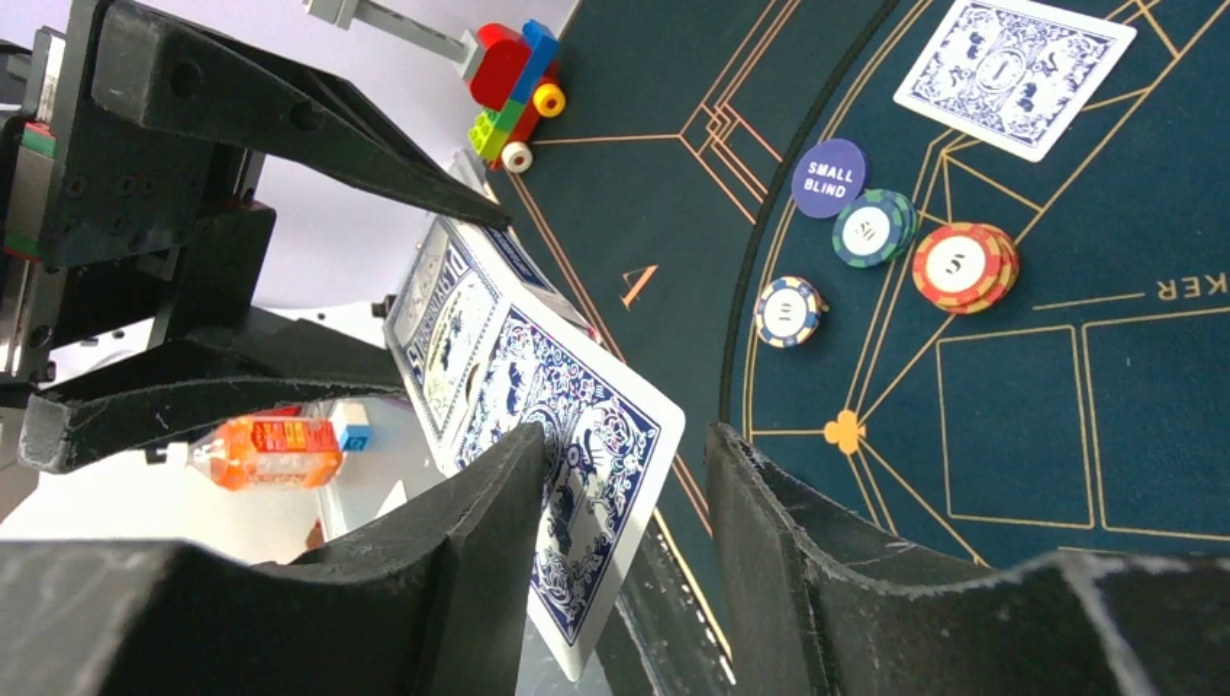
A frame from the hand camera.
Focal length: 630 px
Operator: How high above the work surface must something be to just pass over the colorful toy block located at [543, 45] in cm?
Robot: 4.8 cm
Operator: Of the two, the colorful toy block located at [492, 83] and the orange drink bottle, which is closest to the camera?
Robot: The colorful toy block
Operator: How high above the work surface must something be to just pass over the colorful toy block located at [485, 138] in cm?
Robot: 5.1 cm
